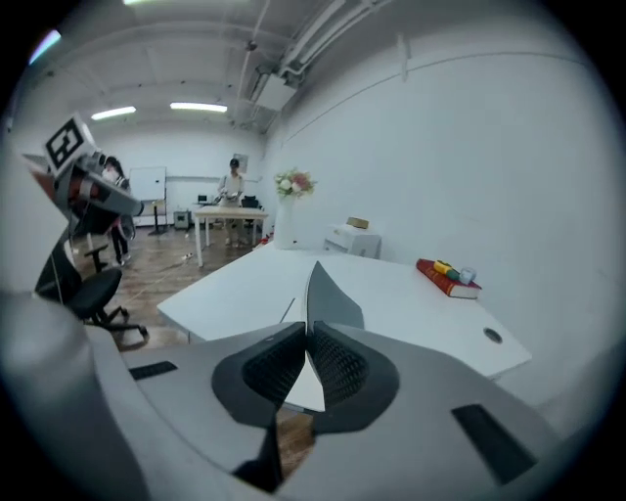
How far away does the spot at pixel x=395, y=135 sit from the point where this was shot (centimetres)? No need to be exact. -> Roughly 83 centimetres.
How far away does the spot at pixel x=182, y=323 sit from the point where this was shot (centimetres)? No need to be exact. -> Roughly 21 centimetres.
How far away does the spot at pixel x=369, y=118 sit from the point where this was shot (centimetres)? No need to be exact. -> Roughly 98 centimetres.
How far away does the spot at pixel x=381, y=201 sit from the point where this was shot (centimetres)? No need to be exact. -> Roughly 100 centimetres.
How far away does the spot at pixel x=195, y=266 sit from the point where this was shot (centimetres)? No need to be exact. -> Roughly 182 centimetres.
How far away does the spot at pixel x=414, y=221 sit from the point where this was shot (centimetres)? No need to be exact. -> Roughly 81 centimetres.
